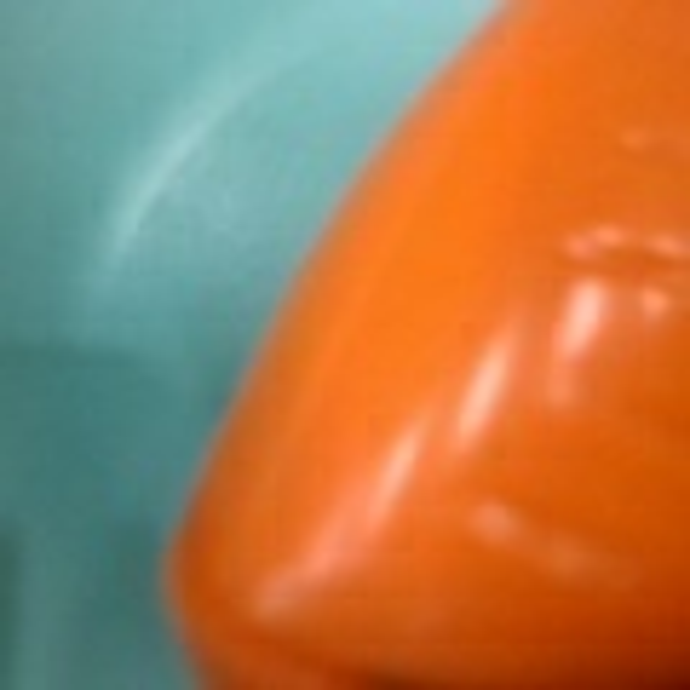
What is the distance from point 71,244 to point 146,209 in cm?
2.2

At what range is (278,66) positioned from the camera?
176mm

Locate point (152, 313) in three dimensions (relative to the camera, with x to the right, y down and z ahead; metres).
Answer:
(-0.037, -0.010, 0.147)

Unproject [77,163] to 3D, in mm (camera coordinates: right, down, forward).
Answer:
(-50, -35, 148)

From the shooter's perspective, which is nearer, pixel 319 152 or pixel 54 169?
pixel 54 169

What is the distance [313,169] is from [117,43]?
41 millimetres

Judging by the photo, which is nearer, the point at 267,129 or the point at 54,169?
the point at 54,169

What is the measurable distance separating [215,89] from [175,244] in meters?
0.035

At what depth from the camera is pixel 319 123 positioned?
17.3cm

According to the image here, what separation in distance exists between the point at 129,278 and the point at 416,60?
71 millimetres

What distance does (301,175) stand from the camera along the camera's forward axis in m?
0.171

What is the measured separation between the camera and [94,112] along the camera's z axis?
15.1 centimetres

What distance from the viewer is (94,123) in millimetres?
151

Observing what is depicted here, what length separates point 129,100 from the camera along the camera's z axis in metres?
0.160

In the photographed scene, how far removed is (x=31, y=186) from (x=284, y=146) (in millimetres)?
52

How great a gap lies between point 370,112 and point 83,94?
0.177ft

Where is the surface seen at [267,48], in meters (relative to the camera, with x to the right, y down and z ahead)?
(-0.021, -0.065, 0.176)

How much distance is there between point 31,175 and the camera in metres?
0.139

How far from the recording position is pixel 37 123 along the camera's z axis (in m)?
0.139

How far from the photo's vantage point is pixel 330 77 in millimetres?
175
